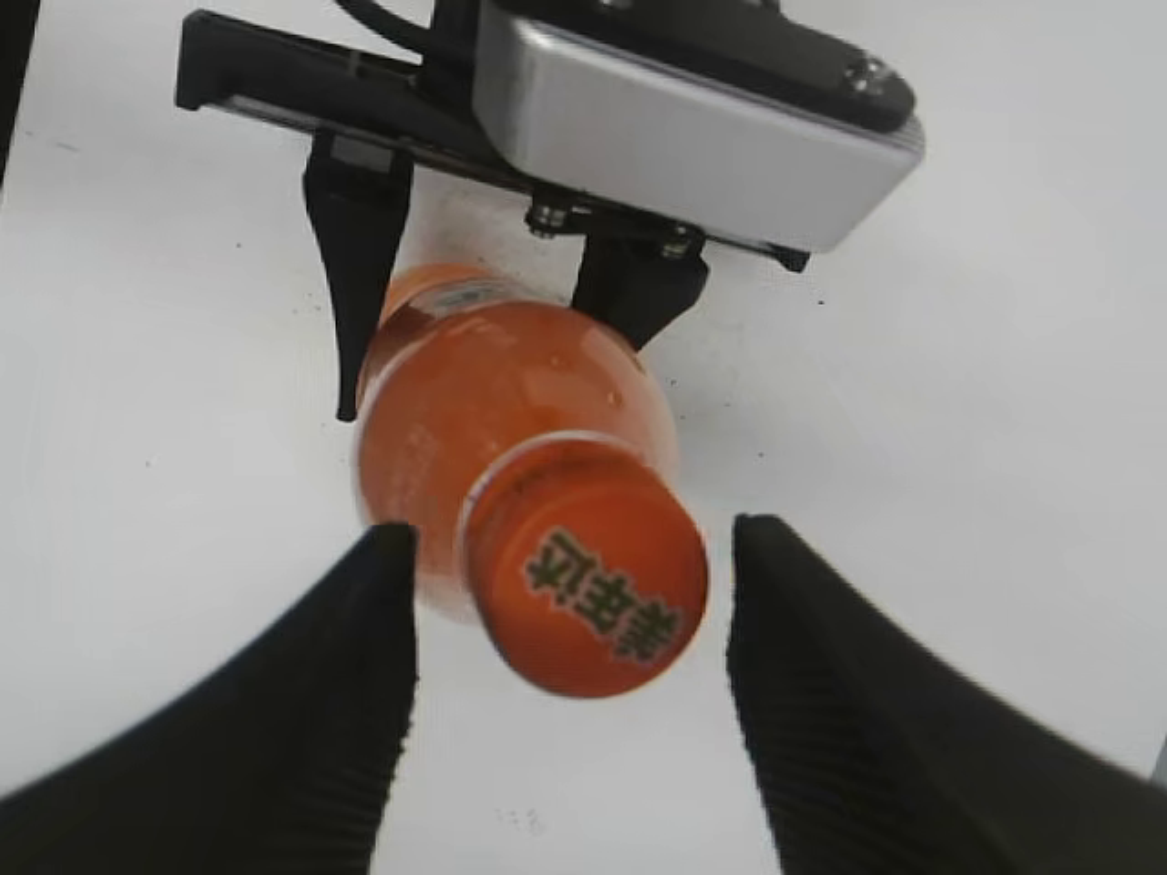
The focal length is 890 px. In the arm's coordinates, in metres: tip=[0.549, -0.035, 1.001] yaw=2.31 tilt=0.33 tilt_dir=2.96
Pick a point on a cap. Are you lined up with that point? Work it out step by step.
Cap: at (588, 586)
Going straight down, the gripper lands at: (579, 591)
Error right in the image ≈ -0.003 m
Error up in the image ≈ 0.007 m
Image right, in the arm's axes = (cos(yaw), sin(yaw)) = (cos(2.31), sin(2.31)) = (-0.674, 0.739)
Image up, in the arm's axes = (-sin(yaw), cos(yaw)) = (-0.739, -0.674)
Move = error right × image right + error up × image up = -0.003 × (-0.674, 0.739) + 0.007 × (-0.739, -0.674) = (-0.003, -0.007) m
Goal = tip + move = (0.549, -0.035) + (-0.003, -0.007) = (0.546, -0.042) m
Distance to move = √((-0.003)² + (-0.007)²) = 0.008 m
Lined up (within 0.02 m)? 0.008 < 0.02, so yes
